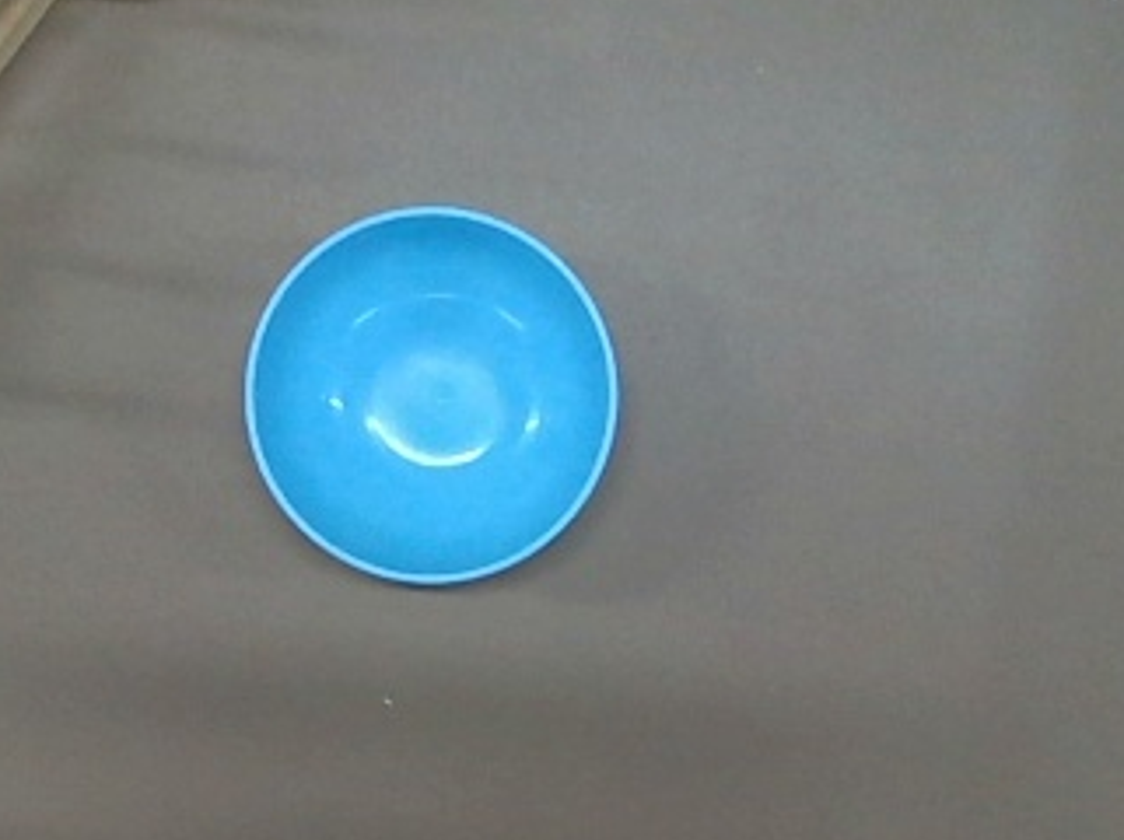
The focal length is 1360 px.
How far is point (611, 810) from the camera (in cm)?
55.7
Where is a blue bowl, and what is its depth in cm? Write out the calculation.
Position in the image: (432, 362)
Endpoints: (266, 313), (598, 479)
Size in pixels = sqrt((598 - 266)^2 + (479 - 313)^2) = 371 px
True size ≈ 13.4 cm
Depth = focal length * true size / size in pixels = 1360 * 13.4 / 371 = 49.1 cm
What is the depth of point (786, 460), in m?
0.535
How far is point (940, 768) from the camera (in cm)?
54.7
